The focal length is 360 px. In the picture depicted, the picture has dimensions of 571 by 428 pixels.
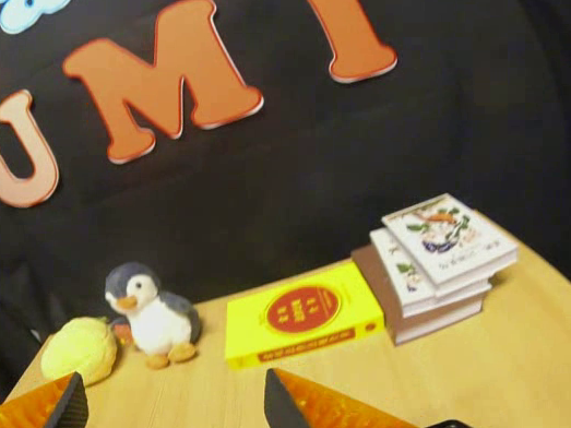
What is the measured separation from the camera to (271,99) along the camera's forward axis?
69.0cm

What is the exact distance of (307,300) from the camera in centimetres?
63.6

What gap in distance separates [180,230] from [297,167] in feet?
1.038

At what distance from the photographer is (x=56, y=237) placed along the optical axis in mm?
830

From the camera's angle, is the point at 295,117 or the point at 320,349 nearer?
the point at 320,349

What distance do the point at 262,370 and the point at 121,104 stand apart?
2.191ft

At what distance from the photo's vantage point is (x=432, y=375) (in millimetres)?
441

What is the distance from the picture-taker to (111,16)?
1.953 feet

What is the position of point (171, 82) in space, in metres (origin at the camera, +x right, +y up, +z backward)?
(-0.215, 0.315, -0.667)

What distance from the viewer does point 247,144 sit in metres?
0.727

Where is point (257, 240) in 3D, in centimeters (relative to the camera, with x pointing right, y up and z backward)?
(-6.3, -6.9, -81.4)

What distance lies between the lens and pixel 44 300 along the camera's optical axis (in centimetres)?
96.6

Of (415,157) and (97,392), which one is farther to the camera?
(415,157)

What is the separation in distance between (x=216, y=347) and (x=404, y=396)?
0.360 metres

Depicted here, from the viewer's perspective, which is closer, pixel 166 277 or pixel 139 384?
pixel 139 384

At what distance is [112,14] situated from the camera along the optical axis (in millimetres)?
594

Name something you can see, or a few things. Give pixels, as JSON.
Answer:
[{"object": "worktop", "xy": [508, 369]}]

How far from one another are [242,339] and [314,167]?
41.2 cm
